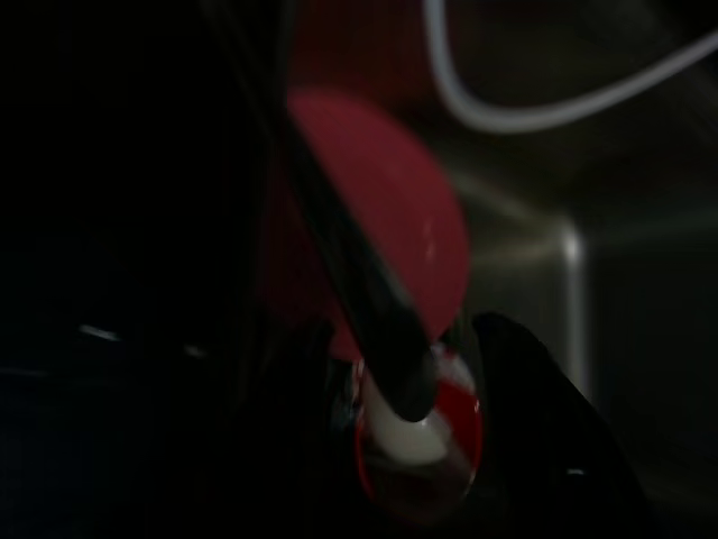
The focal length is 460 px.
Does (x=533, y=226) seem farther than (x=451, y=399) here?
Yes

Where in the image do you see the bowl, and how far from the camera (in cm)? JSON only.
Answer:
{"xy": [420, 444], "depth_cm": 30.4}

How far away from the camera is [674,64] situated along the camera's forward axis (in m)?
0.307

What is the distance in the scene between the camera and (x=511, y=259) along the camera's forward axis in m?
0.474

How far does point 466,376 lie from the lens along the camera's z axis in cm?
35.8

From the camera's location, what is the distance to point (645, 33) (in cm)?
29.2

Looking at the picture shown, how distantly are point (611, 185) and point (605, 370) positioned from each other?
0.653 ft

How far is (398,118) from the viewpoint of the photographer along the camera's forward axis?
1.201 feet

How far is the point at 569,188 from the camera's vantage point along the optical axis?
466 millimetres

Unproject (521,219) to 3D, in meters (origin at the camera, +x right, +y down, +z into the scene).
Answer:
(0.163, -0.051, 0.472)

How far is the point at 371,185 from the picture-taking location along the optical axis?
0.353 m

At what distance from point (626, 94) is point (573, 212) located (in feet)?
0.605

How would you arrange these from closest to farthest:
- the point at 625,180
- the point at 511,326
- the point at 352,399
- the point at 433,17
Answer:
1. the point at 511,326
2. the point at 433,17
3. the point at 352,399
4. the point at 625,180

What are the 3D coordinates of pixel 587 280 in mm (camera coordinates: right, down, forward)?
(250, 13, 509)

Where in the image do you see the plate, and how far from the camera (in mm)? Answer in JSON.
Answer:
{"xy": [439, 225], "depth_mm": 369}

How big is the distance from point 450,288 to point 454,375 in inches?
2.68

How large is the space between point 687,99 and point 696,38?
0.051 m

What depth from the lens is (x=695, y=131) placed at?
0.375 meters

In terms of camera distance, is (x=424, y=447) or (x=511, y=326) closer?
(x=511, y=326)
